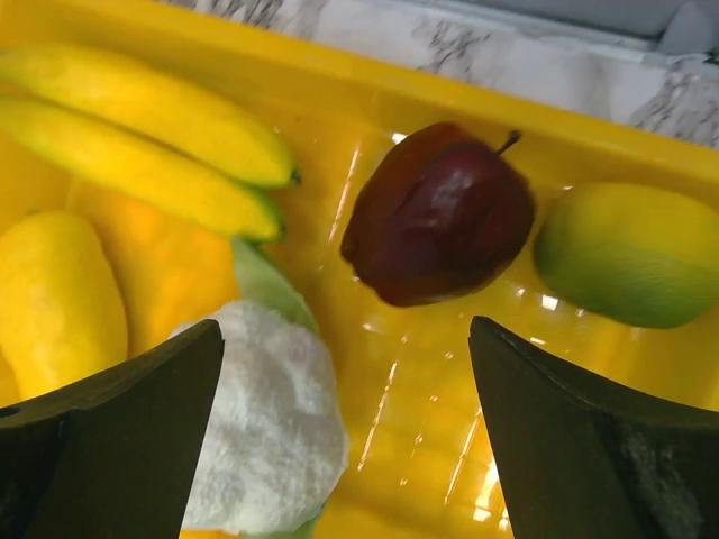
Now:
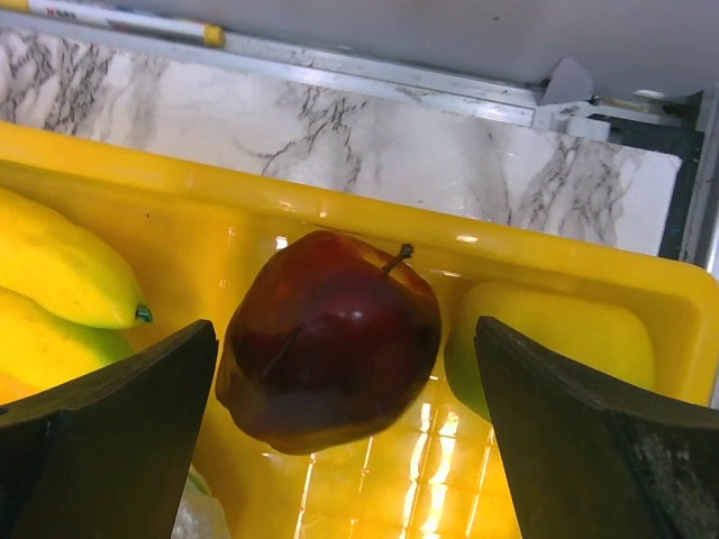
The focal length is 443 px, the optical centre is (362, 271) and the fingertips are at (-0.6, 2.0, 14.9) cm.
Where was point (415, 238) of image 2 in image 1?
[523, 129]
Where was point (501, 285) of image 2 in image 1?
[594, 183]
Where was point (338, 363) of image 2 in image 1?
[450, 212]
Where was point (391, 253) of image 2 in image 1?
[500, 145]
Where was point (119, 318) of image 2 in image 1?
[279, 176]
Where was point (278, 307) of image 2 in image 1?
[404, 168]
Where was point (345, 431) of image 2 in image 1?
[446, 279]
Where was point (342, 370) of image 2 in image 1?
[452, 218]
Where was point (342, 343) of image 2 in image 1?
[455, 195]
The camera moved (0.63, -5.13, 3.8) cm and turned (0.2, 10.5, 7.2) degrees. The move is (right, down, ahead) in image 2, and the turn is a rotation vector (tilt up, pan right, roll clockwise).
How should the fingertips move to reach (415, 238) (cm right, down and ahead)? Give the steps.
In image 1: (523, 129)
Lens distortion: small
With the camera's turn undone = (523, 129) rotated by (-0.2, -10.5, -7.2) degrees = (418, 124)
Disparity in y = 124 - 238 = -114 px
Pixels from centre = 124 - 271 = -147 px
Depth = (focal length * move down - pixels from centre * move ahead) / disparity = (443 * (-5.13) - (-147) * 3.8) / (-114) = (-2272.59 - (-558.6)) / (-114) = -1713.99 / (-114) = 15.0 cm
Right of the camera = (x - centre x) * depth / focal length = (415 - 362) * 15.0 / 443 = 1.8 cm
Down from the camera = (y - centre y) * depth / focal length = (238 - 271) * 15.0 / 443 = -1.1 cm
Offset = (right, down, depth) - fingertips = (1.8, -1.1, 15.0) - (-0.6, 2.0, 14.9) = (2.4, -3.1, 0.1) cm
Would the fingertips close on that exact spot? no
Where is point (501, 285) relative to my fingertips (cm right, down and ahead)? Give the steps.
In image 1: (594, 183)
Lens distortion: small
With the camera's turn undone = (594, 183) rotated by (-0.2, -10.5, -7.2) degrees = (487, 169)
Disparity in y = 169 - 285 = -116 px
Pixels from centre = 169 - 271 = -102 px
Depth = (focal length * move down - pixels from centre * move ahead) / disparity = (443 * (-5.13) - (-102) * 3.8) / (-116) = (-2272.59 - (-387.6)) / (-116) = -1884.99 / (-116) = 16.2 cm
Right of the camera = (x - centre x) * depth / focal length = (501 - 362) * 16.2 / 443 = 5.1 cm
Down from the camera = (y - centre y) * depth / focal length = (285 - 271) * 16.2 / 443 = 0.5 cm
Offset = (right, down, depth) - fingertips = (5.1, 0.5, 16.2) - (-0.6, 2.0, 14.9) = (5.7, -1.5, 1.3) cm
Would the fingertips close on that exact spot? no
